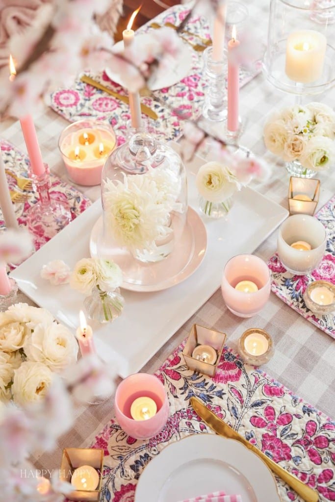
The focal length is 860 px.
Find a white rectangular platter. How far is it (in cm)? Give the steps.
Location: (155, 306)
Edges: (55, 315), (286, 215)
Size in the image = sqrt((286 - 55)**2 + (315 - 215)**2) = 252 px
True size ~ 40.5 cm
Depth = focal length * true size / size in the image = 860 * 40.5 / 252 = 138.2 cm
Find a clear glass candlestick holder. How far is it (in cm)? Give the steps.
Location: (46, 209)
Edges: (44, 164), (49, 238)
Size in the image = sqrt((49 - 44)**2 + (238 - 164)**2) = 74 px
True size ~ 12.8 cm
Depth = focal length * true size / size in the image = 860 * 12.8 / 74 = 148.8 cm
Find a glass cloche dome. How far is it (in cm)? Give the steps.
Location: (143, 209)
Edges: (143, 133), (143, 286)
Size in the image = 286 - 133 = 153 px
True size ~ 24.0 cm
Depth = focal length * true size / size in the image = 860 * 24.0 / 153 = 134.9 cm
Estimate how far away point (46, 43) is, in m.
0.822
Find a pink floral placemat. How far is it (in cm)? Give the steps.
Location: (162, 97)
Edges: (65, 118), (258, 61)
Size in the image = sqrt((258 - 65)**2 + (118 - 61)**2) = 201 px
True size ~ 38.9 cm
Depth = focal length * true size / size in the image = 860 * 38.9 / 201 = 166.4 cm
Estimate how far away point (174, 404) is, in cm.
125.5
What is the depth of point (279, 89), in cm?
161.6
